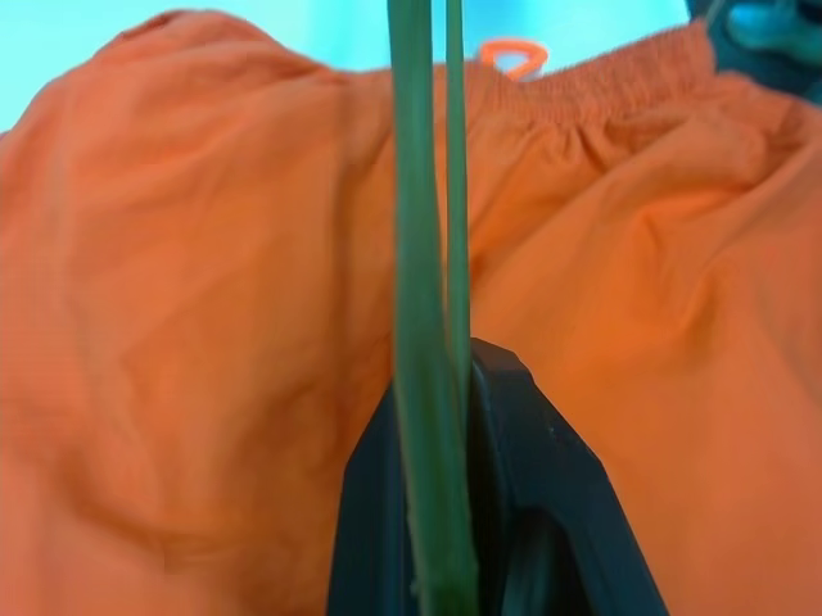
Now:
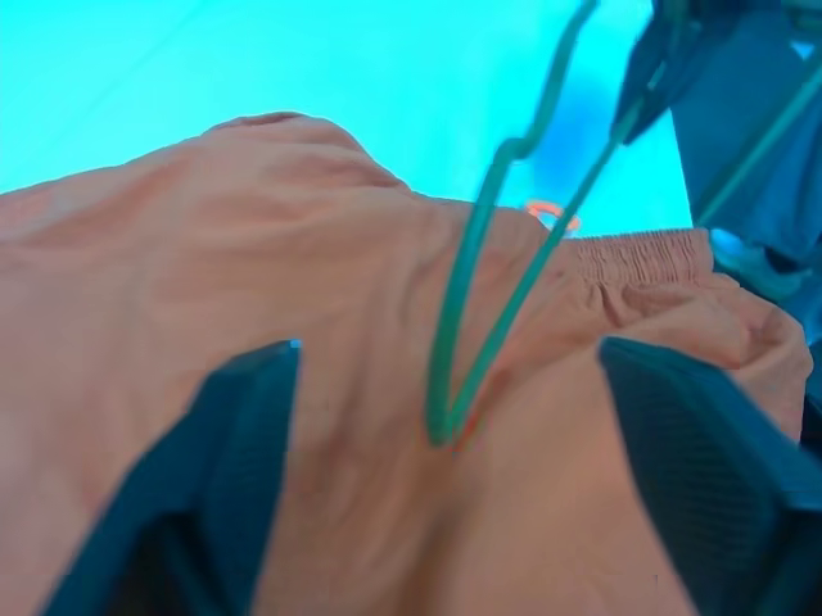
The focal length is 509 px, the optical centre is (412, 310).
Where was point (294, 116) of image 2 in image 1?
[178, 14]
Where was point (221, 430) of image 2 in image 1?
on the gripper
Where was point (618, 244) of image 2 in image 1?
[595, 70]
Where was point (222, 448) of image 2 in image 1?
on the gripper
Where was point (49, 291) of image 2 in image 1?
out of view
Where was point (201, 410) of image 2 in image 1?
on the gripper
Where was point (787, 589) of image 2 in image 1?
on the gripper
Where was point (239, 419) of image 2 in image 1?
on the gripper
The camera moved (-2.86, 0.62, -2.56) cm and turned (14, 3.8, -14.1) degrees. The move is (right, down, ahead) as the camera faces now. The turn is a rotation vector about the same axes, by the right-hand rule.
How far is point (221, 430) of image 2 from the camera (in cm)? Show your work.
Same point in image 1: it moves with the camera, so can't triangulate
Depth by eye ≈ 6.7 cm
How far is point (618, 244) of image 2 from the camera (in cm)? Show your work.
Same point in image 1: (595, 70)
Lens distortion: small
Corrected for the turn = (595, 70) rotated by (-14, -3.8, 14.1) degrees = (580, 253)
Shift in x = 580 - 618 = -38 px
Pixels from centre = 580 - 412 = 168 px
Depth = (focal length * move right - pixels from centre * move ahead) / shift = (509 * (-2.86) - 168 * (-2.56)) / (-38) = (-1455.74 - (-430.08)) / (-38) = -1025.66 / (-38) = 27.0 cm
